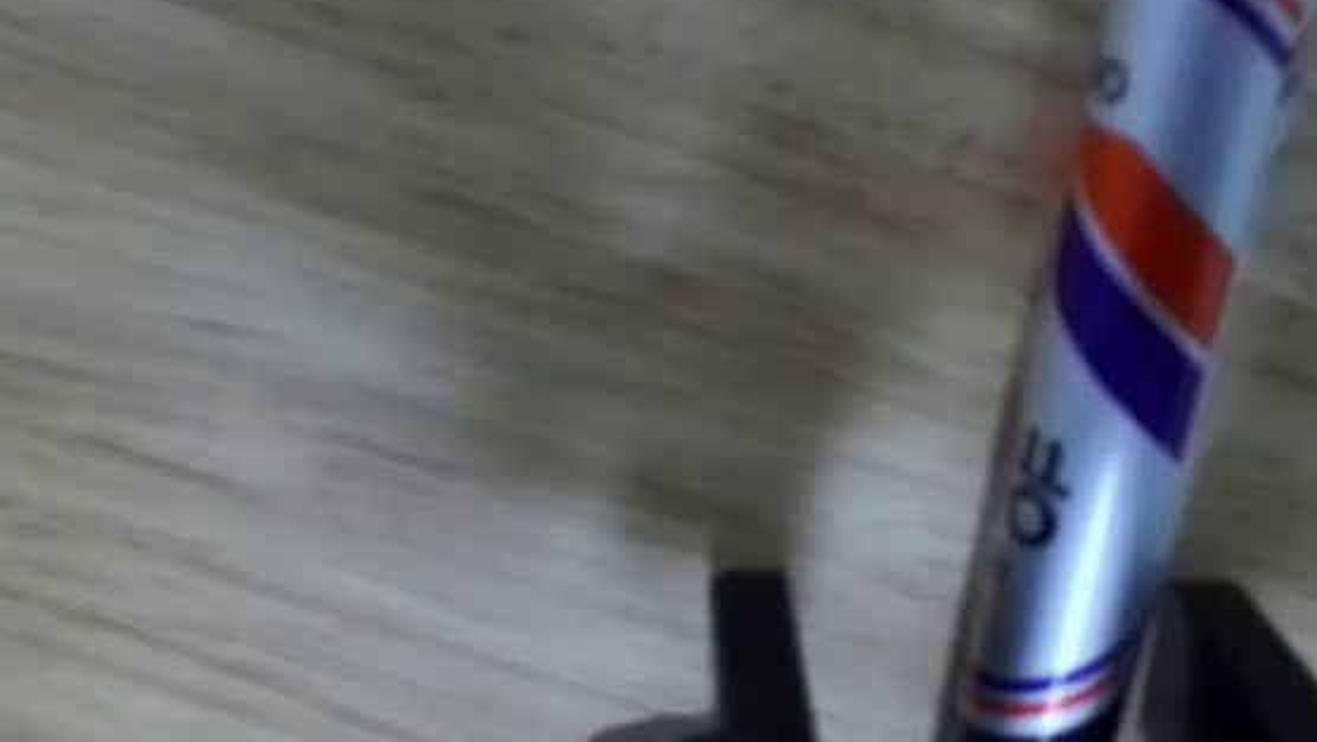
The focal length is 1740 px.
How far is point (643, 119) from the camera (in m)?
0.147
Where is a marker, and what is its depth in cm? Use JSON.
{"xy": [1100, 397], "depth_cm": 14.2}
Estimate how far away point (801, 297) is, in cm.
15.4
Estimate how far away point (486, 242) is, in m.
0.152
